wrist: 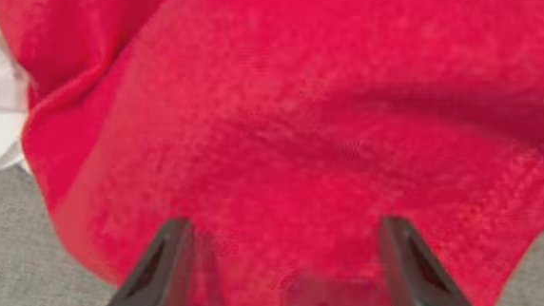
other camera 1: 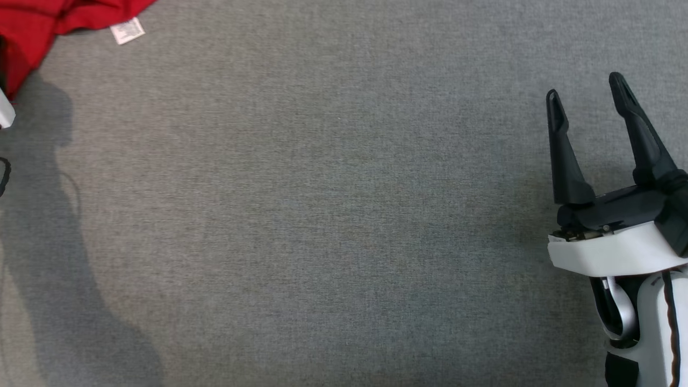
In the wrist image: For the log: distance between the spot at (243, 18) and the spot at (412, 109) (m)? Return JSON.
{"estimate_m": 0.042}
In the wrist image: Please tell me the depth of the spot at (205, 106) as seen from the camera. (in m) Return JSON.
{"estimate_m": 0.110}
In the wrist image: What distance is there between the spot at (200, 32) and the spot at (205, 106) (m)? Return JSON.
{"estimate_m": 0.017}
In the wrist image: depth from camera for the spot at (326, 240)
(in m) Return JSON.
{"estimate_m": 0.115}
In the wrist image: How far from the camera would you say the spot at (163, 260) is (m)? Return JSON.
{"estimate_m": 0.092}
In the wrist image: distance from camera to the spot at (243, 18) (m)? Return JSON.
{"estimate_m": 0.108}
